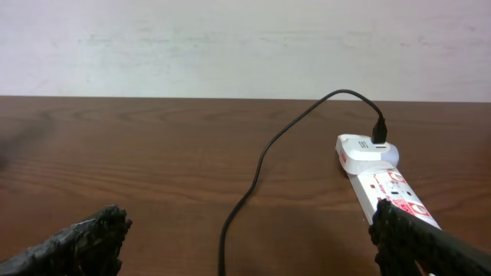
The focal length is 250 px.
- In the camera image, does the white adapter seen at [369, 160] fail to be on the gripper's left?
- yes
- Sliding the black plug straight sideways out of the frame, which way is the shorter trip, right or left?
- right
